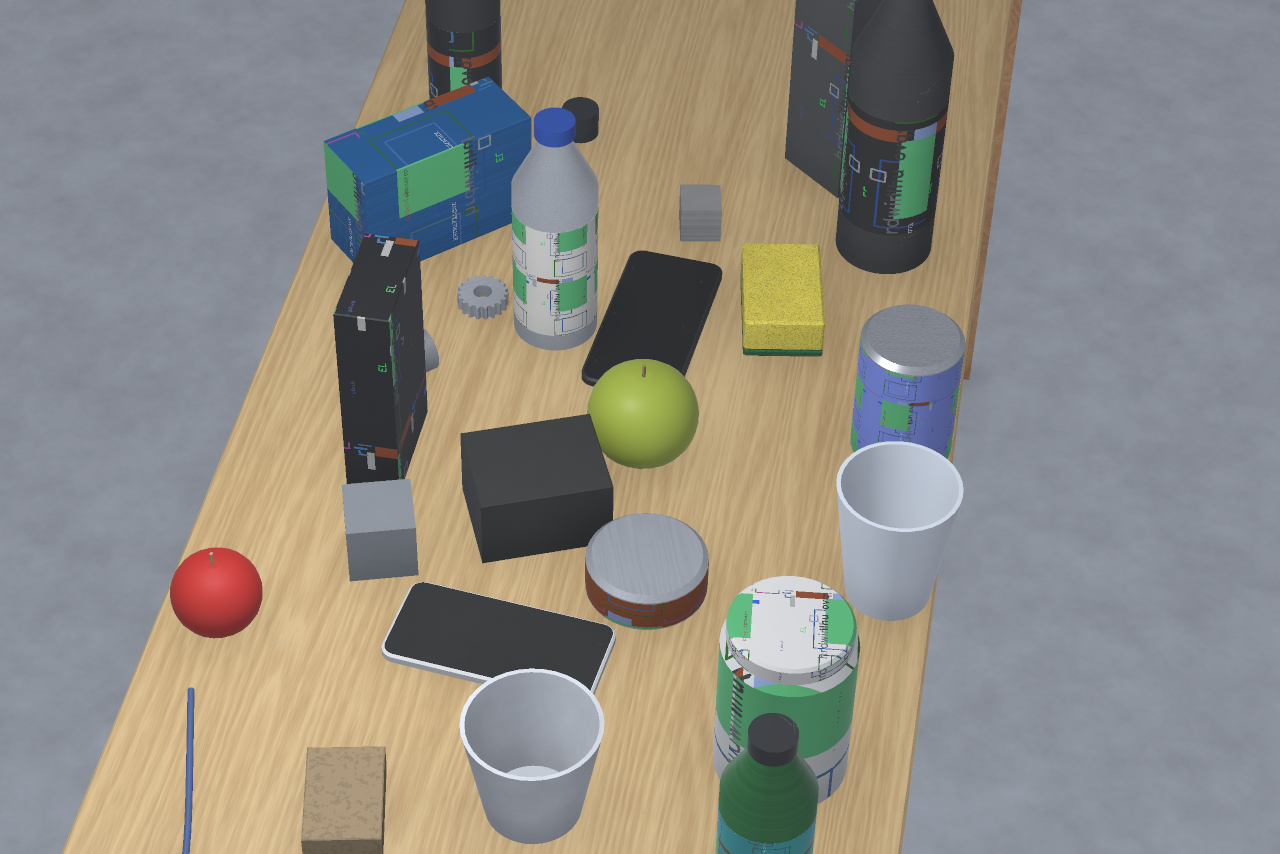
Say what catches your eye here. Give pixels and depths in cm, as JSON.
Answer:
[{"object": "box", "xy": [344, 800], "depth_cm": 174.6}, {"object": "can", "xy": [646, 571], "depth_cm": 187.5}]

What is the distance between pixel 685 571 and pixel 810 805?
286 mm

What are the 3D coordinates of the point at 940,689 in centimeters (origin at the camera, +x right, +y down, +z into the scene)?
(30.6, 26.7, 279.7)

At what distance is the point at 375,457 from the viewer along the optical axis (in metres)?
1.95

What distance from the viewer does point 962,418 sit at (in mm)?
3082

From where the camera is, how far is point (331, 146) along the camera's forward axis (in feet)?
6.88

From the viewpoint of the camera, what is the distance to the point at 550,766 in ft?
5.87

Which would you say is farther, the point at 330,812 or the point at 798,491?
the point at 798,491

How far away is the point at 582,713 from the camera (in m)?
1.75

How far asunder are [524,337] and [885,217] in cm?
29.3

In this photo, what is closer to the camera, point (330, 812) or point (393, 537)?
point (330, 812)

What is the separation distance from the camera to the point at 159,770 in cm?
178.9

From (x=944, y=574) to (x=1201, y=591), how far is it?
0.888ft

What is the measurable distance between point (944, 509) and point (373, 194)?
1.684 ft

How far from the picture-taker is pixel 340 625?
1882 mm

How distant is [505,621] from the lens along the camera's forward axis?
1.88 meters

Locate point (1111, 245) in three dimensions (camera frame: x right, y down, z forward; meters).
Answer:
(0.566, -0.218, 3.302)

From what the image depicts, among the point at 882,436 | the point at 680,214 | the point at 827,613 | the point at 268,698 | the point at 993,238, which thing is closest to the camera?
the point at 827,613
